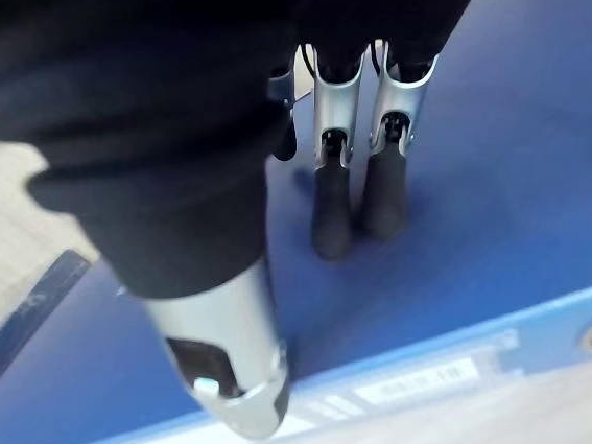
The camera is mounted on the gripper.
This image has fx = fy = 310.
Q: Pixel column 281, row 196 is how far from the camera? Roughly is fine.
A: 6 in.
Q: Pixel column 427, row 165 is how far from the camera? Roughly is fine.
A: 5 in.
Q: Pixel column 489, row 380 is how far from the camera? Roughly is fine.
A: 4 in.
Q: Pixel column 330, row 226 is how far from the camera? Roughly is fine.
A: 4 in.
Q: Pixel column 266, row 399 is how far from the camera? Roughly is fine.
A: 3 in.
Q: Pixel column 573, row 7 is how far from the camera? Roughly is fine.
A: 7 in.
Q: Let me check the distance from pixel column 573, row 7 to pixel column 218, row 312. Roughly is fine.
A: 10 in.
